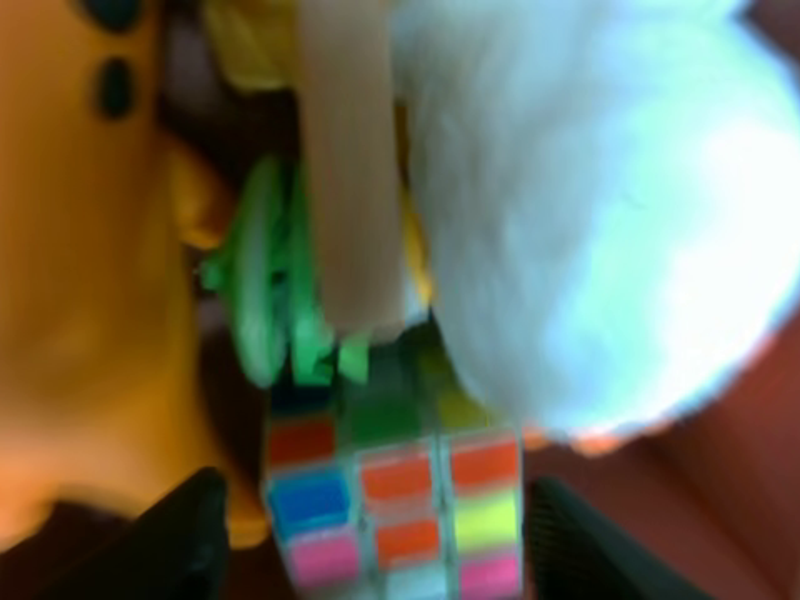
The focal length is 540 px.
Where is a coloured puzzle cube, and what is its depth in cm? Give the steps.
Pixel: (395, 465)
Opposite edges: (265, 471), (520, 471)
Apparent size = 520 - 265 = 255 px
Physical size ≈ 5.4 cm
Depth = focal length × physical size / apparent size = 540 × 5.4 / 255 = 11.4 cm
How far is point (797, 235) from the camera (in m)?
0.084
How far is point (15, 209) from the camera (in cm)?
7.9
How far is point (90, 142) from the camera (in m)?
0.084
